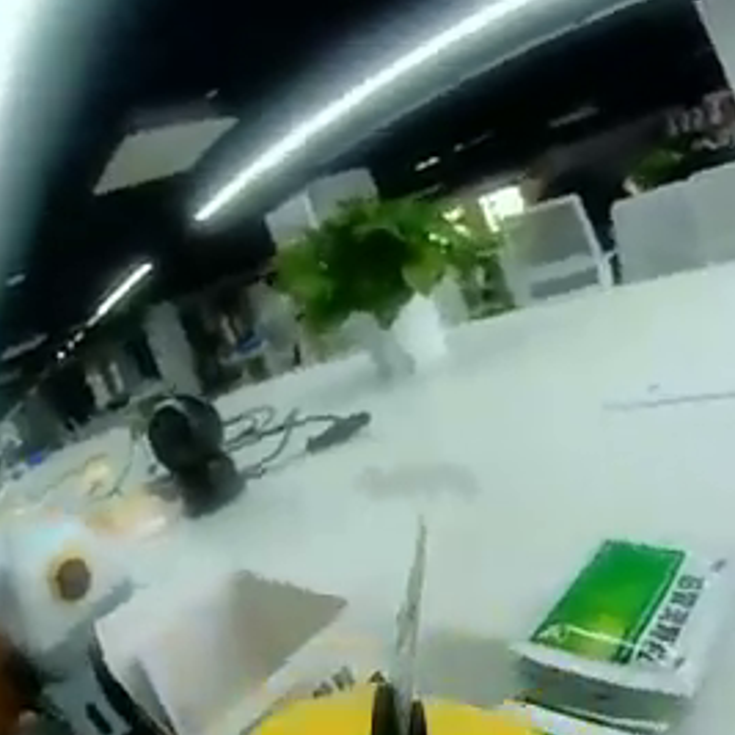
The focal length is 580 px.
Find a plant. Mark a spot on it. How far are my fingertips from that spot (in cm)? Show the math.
Where the fingertips would meet: pixel (471, 650), depth ~ 12.8 cm
Plant: pixel (384, 251), depth ~ 86.6 cm
Forward = object depth - fingertip depth = 86.6 - 12.8 = 73.8 cm
Right of the fingertips ~ -7.1 cm
Down from the fingertips ~ -30.2 cm
Distance = sqrt(forward**2 + right**2 + down**2) = sqrt(73.8**2 + (-7.1)**2 + (-30.2)**2) = 80.1 cm
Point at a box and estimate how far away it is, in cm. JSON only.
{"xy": [618, 656], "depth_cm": 17.8}
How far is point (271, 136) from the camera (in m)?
4.061
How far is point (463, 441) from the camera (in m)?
0.552
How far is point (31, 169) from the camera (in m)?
2.862
